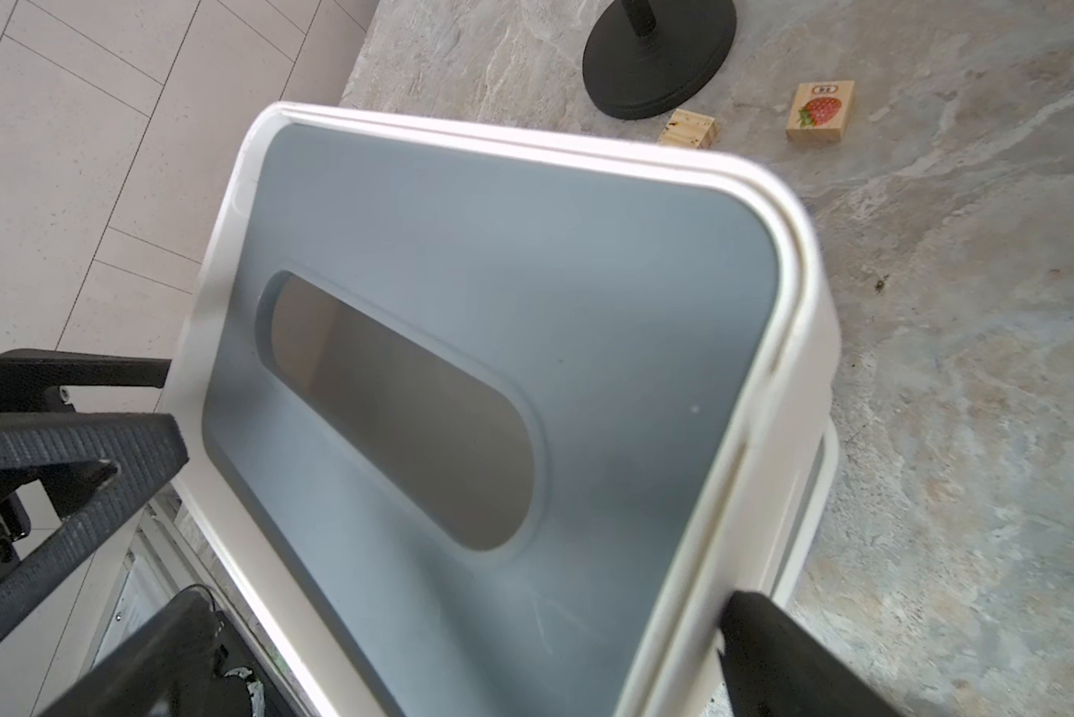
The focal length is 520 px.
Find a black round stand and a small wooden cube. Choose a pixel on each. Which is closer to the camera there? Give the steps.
Black round stand: at (643, 75), depth ≈ 40.3 cm
Small wooden cube: at (825, 100), depth ≈ 32.1 cm
Compare the depths: 32.1 < 40.3
Closer: small wooden cube
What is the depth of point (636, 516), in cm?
10.0
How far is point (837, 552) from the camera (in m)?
0.273
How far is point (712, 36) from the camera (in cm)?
37.8
